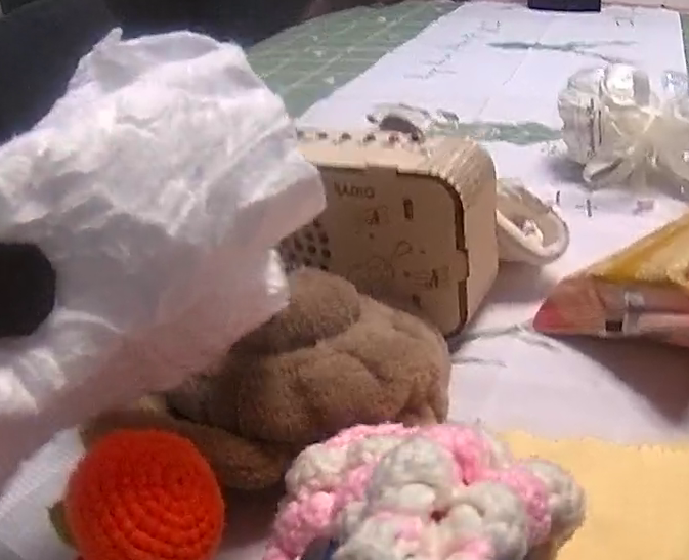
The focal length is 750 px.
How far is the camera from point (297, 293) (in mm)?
232

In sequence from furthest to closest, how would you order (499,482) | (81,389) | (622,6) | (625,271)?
1. (622,6)
2. (625,271)
3. (81,389)
4. (499,482)

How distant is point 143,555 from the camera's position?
17.6cm

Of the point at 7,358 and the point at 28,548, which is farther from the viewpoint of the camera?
the point at 28,548

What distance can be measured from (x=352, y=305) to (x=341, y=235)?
7.3 centimetres

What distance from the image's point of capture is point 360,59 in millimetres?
751

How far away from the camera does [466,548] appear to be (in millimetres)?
119

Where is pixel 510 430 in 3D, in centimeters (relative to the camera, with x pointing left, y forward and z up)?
(-5.7, 25.6, -5.1)

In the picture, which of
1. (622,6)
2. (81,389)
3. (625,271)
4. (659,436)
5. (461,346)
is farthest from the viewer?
(622,6)

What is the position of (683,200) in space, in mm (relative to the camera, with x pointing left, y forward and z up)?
(-187, 399, 48)

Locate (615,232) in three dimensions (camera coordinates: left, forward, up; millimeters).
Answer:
(-137, 375, 26)

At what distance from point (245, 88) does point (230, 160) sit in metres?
0.02

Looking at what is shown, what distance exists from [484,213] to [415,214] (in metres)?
0.03

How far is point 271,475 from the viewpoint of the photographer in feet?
0.72

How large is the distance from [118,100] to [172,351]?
0.191 ft

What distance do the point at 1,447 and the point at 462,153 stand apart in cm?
20.1

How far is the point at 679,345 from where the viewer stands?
0.28m

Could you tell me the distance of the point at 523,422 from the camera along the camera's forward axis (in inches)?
10.22

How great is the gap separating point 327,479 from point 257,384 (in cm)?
7.6

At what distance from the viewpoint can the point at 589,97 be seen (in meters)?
0.42

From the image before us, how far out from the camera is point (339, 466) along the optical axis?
15.0cm

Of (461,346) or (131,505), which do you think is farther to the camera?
(461,346)

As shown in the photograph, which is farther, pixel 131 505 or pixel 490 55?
pixel 490 55
